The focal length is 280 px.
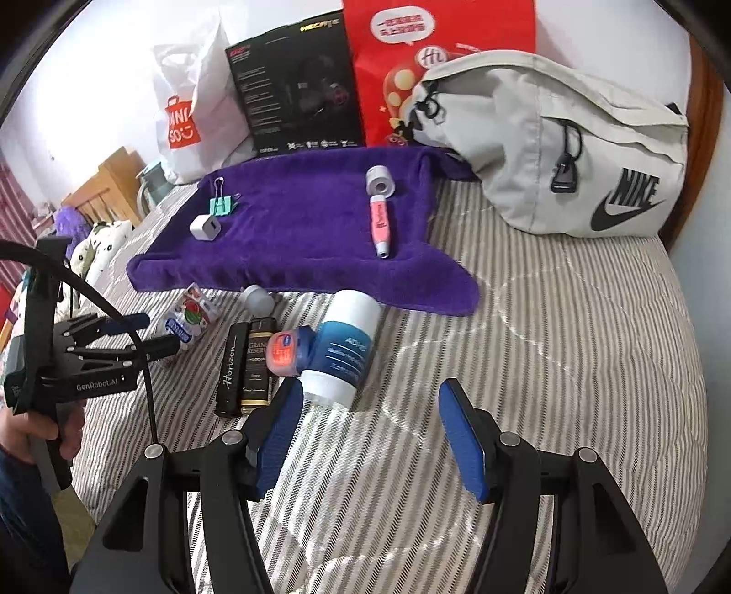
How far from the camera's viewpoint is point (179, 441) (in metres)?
0.170

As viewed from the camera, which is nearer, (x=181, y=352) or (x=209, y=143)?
(x=181, y=352)

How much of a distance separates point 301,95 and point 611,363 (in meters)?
0.495

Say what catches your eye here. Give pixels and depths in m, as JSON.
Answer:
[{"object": "pink-orange lid", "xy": [286, 352], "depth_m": 0.187}, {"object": "pink pen-shaped tube", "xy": [380, 224], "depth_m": 0.252}, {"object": "grey fabric sling bag", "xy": [548, 146], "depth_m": 0.170}, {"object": "blue-and-white cylindrical container", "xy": [341, 347], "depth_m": 0.168}]

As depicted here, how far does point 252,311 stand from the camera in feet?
0.713

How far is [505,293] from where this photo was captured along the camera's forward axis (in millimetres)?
213

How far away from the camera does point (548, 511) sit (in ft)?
0.382

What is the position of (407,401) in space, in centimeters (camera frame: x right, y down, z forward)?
(2.4, 5.9, 17.6)

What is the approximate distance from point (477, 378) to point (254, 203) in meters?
0.335

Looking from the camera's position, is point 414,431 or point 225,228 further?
point 225,228

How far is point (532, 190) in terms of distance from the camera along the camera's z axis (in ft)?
0.665

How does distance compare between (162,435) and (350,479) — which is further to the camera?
(162,435)

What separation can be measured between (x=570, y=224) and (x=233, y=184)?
0.442 meters

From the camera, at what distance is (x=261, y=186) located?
0.355 meters

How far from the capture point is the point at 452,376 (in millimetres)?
181

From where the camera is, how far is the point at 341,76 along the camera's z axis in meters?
0.282

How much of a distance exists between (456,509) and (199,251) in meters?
0.364

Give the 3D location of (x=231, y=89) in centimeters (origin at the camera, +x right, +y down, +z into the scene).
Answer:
(-23.0, -36.6, 31.2)
